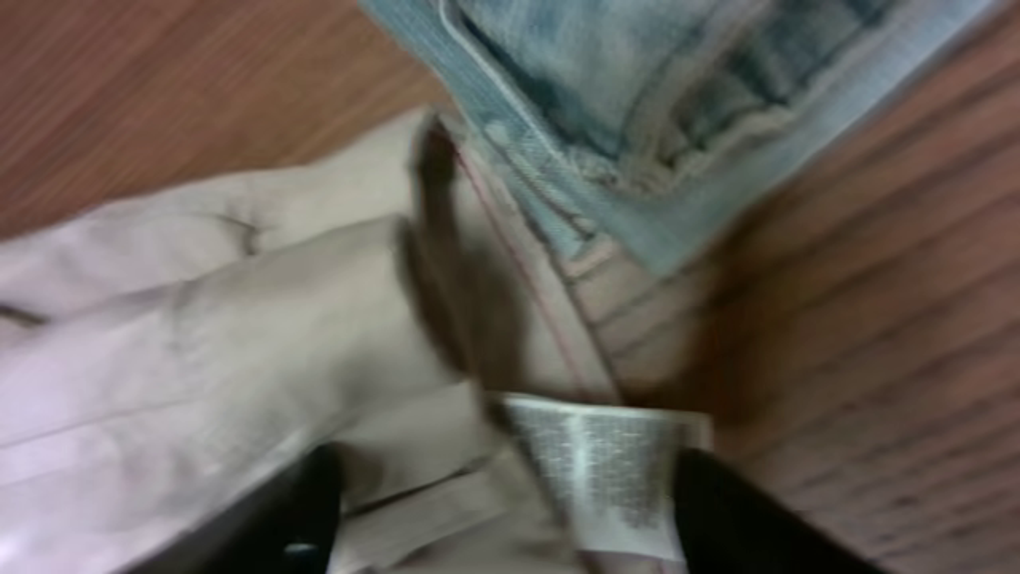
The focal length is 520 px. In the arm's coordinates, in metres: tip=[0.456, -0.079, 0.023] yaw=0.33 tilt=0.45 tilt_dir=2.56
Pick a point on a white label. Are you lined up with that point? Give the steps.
White label: at (614, 463)
Where the gripper would land: (529, 438)
Error right in the image ≈ 0.019 m
Error up in the image ≈ -0.004 m
Image right, in the arm's axes = (cos(yaw), sin(yaw)) = (cos(0.33), sin(0.33)) = (0.946, 0.324)
Image up, in the arm's axes = (-sin(yaw), cos(yaw)) = (-0.324, 0.946)
Move = error right · image right + error up · image up = 0.019 · (0.946, 0.324) + (-0.004) · (-0.324, 0.946) = (0.019, 0.002) m
Goal = tip + move = (0.456, -0.079) + (0.019, 0.002) = (0.475, -0.077) m
Length of the move = √(0.019² + 0.002²) = 0.019 m
Lined up (within 0.02 m)? 0.019 < 0.02, so yes
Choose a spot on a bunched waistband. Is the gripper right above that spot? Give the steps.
Bunched waistband: at (239, 334)
Where the gripper would land: (529, 438)
Error right in the image ≈ -0.054 m
Error up in the image ≈ 0.024 m
Image right, in the arm's axes = (cos(yaw), sin(yaw)) = (cos(0.33), sin(0.33)) = (0.946, 0.324)
Image up, in the arm's axes = (-sin(yaw), cos(yaw)) = (-0.324, 0.946)
Move = error right · image right + error up · image up = -0.054 · (0.946, 0.324) + 0.024 · (-0.324, 0.946) = (-0.059, 0.005) m
Goal = tip + move = (0.456, -0.079) + (-0.059, 0.005) = (0.397, -0.074) m
Length of the move = √((-0.059)² + 0.005²) = 0.059 m
Lined up (within 0.02 m)? 0.059 ≥ 0.02, so no
